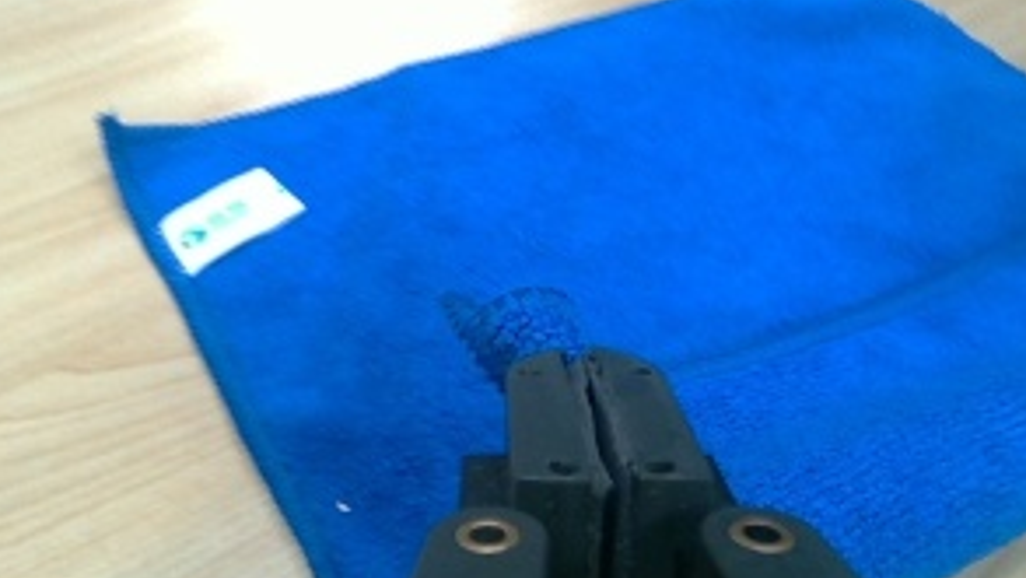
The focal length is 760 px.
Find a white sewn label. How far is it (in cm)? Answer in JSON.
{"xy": [232, 218], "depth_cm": 20.6}
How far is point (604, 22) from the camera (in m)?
0.273
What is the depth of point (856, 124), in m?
0.248
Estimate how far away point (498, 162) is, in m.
0.224
